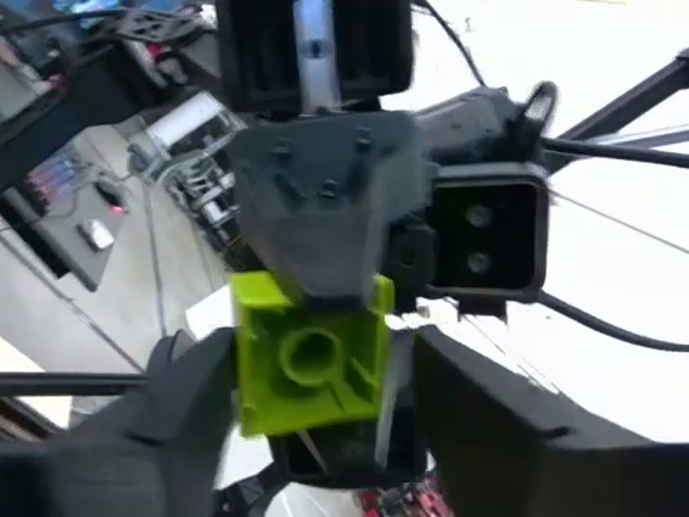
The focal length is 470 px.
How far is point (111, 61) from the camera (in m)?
0.43
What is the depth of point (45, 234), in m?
0.87
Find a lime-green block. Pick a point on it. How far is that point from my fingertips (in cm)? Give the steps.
Where the fingertips would meet: at (322, 344), depth ~ 11.0 cm
Lime-green block: at (312, 354), depth ~ 10.0 cm
Ahead = object depth - fingertip depth = 10.0 - 11.0 = -1.0 cm
Right of the fingertips ~ -0.3 cm
Down from the fingertips ~ 0.1 cm
Distance = sqrt(ahead**2 + right**2 + down**2) = sqrt((-1.0)**2 + (-0.3)**2 + 0.1**2) = 1.0 cm
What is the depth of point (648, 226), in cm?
281.0
